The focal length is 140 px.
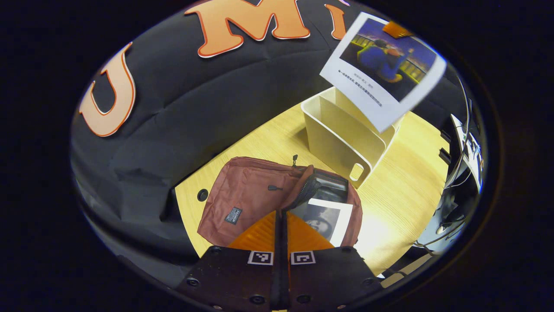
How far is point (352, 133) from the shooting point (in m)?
0.340

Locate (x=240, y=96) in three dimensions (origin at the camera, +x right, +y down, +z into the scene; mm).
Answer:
(-113, -222, 382)

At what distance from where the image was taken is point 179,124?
12.38 inches

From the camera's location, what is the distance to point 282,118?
0.596 m

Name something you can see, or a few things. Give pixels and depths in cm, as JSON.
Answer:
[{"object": "open schoolbag", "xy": [255, 195], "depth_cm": 33.6}, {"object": "cream bookshelf", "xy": [342, 130], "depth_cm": 37.4}]

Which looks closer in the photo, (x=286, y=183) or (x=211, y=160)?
(x=286, y=183)

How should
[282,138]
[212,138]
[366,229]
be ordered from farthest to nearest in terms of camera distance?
[282,138]
[212,138]
[366,229]

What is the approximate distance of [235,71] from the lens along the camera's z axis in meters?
0.295

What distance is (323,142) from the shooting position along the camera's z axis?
1.130ft

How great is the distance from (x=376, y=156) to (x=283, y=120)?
419mm

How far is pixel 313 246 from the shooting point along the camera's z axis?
0.250ft

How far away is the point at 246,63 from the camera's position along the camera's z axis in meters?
0.290

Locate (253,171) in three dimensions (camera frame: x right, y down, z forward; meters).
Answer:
(-0.059, 0.037, 0.359)

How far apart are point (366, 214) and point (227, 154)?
0.547m

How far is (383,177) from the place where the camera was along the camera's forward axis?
1.102 feet

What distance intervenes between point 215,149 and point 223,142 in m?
0.045

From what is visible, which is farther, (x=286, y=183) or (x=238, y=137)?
(x=238, y=137)

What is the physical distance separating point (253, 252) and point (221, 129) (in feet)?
1.495
